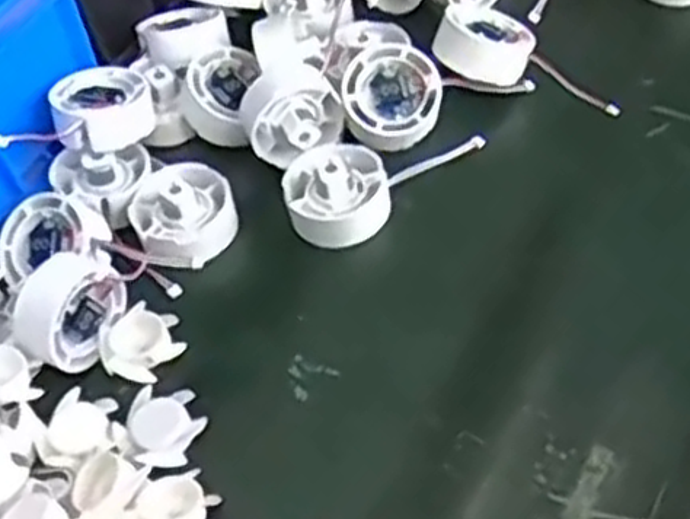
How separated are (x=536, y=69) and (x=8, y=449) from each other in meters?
0.346

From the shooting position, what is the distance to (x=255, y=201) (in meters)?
0.548

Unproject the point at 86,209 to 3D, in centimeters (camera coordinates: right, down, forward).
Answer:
(-13.7, -2.7, 52.7)

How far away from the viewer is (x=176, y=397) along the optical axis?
0.462 meters

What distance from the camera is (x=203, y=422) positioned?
0.460 metres

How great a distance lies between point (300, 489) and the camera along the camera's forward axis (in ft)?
1.425

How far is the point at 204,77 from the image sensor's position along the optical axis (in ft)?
1.844

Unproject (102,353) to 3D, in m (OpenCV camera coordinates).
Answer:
(-0.119, 0.046, 0.486)

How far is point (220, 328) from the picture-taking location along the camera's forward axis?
1.639ft

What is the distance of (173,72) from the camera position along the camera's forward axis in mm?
575

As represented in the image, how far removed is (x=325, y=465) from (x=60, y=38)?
0.932 ft

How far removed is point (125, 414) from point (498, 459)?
6.86 inches

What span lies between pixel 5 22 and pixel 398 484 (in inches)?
11.98

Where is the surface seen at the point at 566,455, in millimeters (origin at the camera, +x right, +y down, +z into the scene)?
(96, 85, 426)

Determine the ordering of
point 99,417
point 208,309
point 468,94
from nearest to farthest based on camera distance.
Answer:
point 99,417 → point 208,309 → point 468,94

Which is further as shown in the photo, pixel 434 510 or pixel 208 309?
pixel 208 309

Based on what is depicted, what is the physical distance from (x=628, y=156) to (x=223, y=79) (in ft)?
0.752

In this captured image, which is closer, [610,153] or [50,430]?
[50,430]

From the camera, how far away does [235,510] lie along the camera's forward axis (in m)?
0.429

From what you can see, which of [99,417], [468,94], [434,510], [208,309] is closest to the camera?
[434,510]

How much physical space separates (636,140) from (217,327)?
24.2 centimetres

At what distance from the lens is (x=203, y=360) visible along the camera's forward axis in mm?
483

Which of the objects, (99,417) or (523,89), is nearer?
(99,417)
